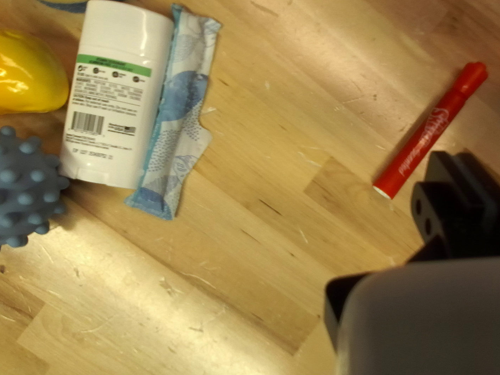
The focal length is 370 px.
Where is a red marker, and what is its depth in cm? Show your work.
Position in the image: (430, 131)
Endpoints: (380, 193), (483, 63)
Size in the image = √((483 - 380)² + (193 - 63)²) = 166 px
True size ≈ 12.1 cm
Depth = focal length × true size / size in the image = 370 × 12.1 / 166 = 27.0 cm
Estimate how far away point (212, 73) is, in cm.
27.4
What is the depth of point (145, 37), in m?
0.239
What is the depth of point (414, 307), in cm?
7.0
